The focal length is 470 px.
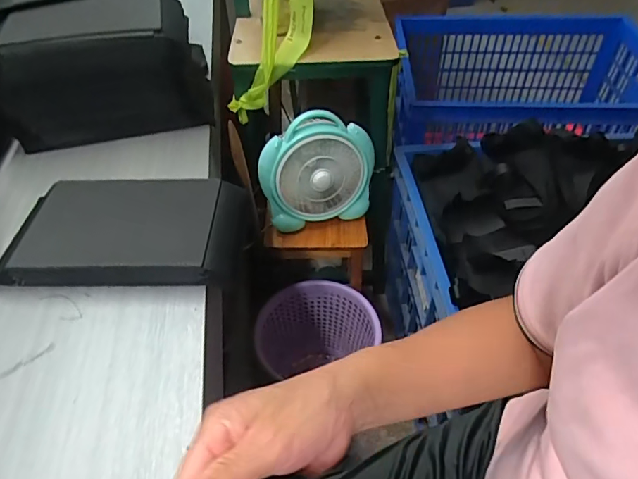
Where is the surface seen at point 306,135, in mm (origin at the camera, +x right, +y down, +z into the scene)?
(-24, -202, 910)

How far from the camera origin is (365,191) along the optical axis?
1011mm

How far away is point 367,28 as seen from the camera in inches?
39.82

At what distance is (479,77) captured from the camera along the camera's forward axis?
179.6 centimetres

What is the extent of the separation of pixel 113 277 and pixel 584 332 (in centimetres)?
46.7

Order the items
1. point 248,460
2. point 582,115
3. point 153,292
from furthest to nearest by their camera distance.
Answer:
point 582,115
point 153,292
point 248,460

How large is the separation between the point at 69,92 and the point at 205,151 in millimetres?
208

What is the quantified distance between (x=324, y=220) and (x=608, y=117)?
861 mm

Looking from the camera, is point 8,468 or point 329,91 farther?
point 329,91

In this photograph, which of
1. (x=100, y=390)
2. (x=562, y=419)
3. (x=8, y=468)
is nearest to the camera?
(x=562, y=419)

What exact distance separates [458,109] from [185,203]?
910 millimetres

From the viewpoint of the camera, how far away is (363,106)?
1.137 meters

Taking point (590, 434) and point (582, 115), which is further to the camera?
point (582, 115)

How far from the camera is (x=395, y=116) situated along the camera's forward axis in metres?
1.578

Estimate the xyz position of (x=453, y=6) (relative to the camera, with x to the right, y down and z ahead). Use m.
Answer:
(0.733, -1.267, 2.544)

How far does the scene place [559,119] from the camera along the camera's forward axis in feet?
4.193

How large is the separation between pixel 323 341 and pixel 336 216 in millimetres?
377

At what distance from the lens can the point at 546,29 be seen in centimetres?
167.0

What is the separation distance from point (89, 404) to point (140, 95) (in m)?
0.438

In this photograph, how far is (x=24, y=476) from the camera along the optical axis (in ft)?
1.316

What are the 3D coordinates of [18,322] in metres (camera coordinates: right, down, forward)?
(-0.329, 0.091, 0.516)

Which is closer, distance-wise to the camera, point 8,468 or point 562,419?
point 562,419

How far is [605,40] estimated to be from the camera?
64.10 inches
